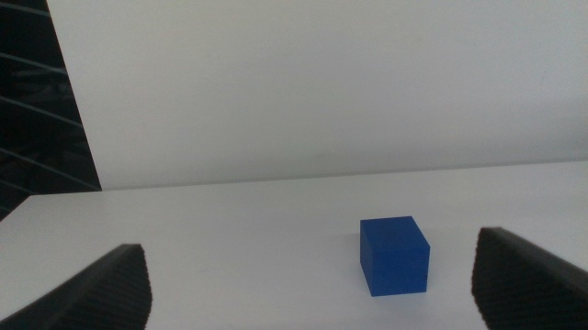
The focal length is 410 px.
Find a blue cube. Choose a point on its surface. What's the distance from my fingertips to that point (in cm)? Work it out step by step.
Where the fingertips would meet: at (311, 266), depth: about 11.9 cm
Blue cube: at (394, 255), depth: about 35.6 cm
Ahead = object depth - fingertip depth = 35.6 - 11.9 = 23.7 cm
Right of the fingertips: about 7.8 cm
Down from the fingertips: about 4.7 cm
Straight-line distance = sqrt(ahead^2 + right^2 + down^2) = sqrt(23.7^2 + 7.8^2 + 4.7^2) = 25.4 cm
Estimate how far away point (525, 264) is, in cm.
9.4
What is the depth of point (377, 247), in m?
0.357
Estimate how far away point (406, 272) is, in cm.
36.4
